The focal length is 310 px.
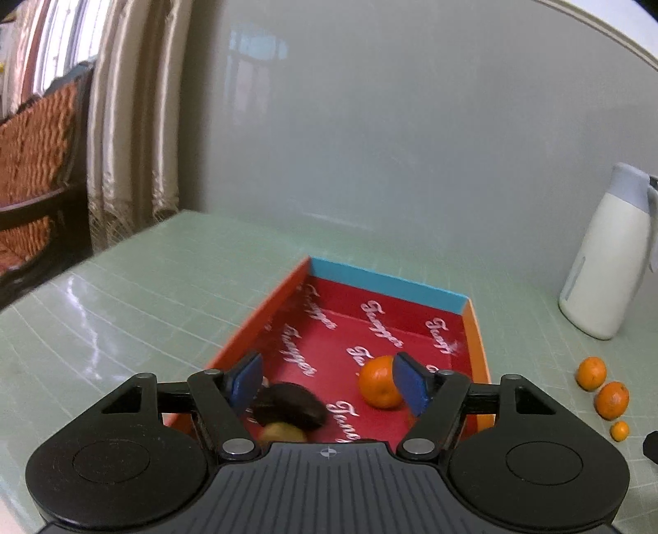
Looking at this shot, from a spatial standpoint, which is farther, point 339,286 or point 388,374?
point 339,286

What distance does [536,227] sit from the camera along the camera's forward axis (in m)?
0.42

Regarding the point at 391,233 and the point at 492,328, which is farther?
the point at 391,233

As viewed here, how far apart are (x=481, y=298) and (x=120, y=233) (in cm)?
65.7

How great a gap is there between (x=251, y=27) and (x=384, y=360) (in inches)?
23.83

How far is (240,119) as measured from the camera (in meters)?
0.51

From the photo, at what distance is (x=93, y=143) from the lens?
0.42 meters

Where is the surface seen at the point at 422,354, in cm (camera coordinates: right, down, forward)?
(9.0, 6.8, 28.0)

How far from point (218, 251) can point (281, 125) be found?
258 mm

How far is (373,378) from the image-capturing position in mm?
208

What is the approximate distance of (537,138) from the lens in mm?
363

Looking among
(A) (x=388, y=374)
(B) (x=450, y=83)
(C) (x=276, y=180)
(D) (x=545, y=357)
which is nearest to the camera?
(A) (x=388, y=374)

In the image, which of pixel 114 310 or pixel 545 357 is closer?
pixel 114 310

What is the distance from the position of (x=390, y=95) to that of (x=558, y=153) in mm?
291

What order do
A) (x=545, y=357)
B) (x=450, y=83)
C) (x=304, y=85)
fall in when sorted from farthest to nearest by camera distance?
(x=304, y=85)
(x=450, y=83)
(x=545, y=357)

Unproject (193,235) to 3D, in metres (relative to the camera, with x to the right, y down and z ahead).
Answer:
(-0.217, -0.077, 0.454)

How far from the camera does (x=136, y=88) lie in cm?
41.5

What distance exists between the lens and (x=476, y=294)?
40.7 centimetres

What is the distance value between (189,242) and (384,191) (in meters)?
0.32

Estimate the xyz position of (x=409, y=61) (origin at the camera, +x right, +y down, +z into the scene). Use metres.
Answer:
(0.127, -0.353, 0.379)

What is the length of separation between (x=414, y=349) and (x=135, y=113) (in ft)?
2.07

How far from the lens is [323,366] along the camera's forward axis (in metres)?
0.25

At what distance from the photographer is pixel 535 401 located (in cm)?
7.5
